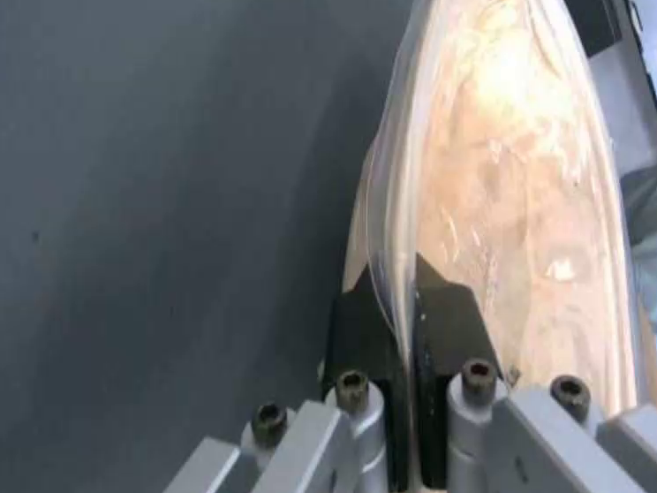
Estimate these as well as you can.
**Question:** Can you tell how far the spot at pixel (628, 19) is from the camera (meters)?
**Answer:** 2.394 m.

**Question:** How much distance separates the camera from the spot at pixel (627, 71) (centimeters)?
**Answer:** 256.2 cm.

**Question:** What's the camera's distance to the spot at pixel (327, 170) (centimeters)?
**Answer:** 16.7 cm.

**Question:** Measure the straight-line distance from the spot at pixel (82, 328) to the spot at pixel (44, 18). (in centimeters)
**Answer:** 5.4 cm.

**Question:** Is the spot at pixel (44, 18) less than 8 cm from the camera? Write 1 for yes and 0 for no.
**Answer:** 0

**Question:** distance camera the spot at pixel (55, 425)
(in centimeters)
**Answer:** 8.7 cm.

